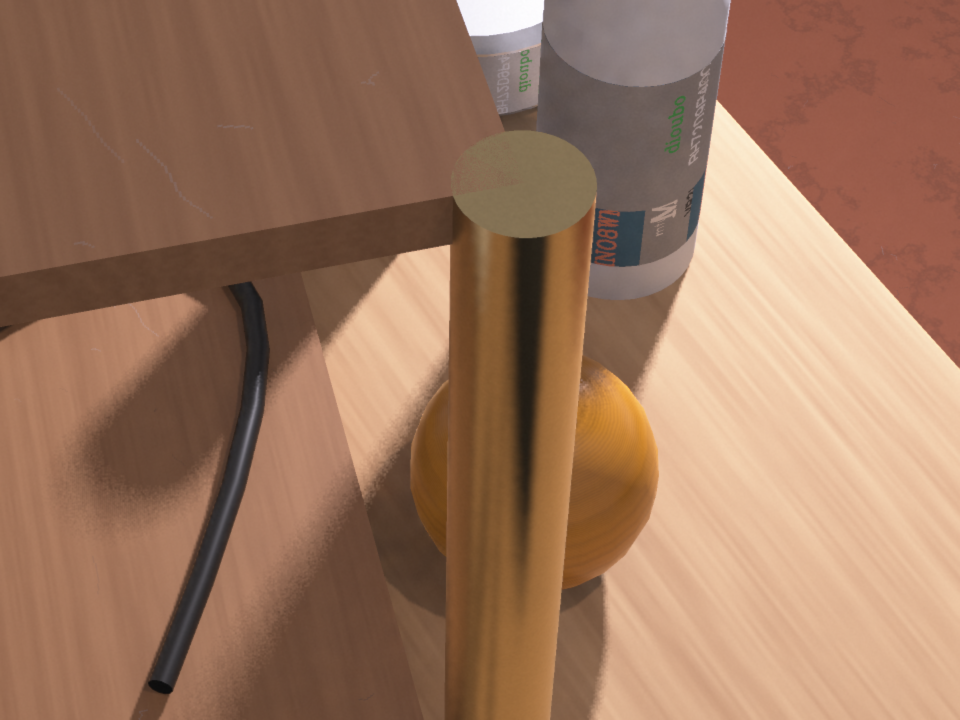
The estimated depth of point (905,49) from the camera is 1.835 m.
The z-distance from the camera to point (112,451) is 0.597 m.
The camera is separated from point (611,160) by 0.603 m.
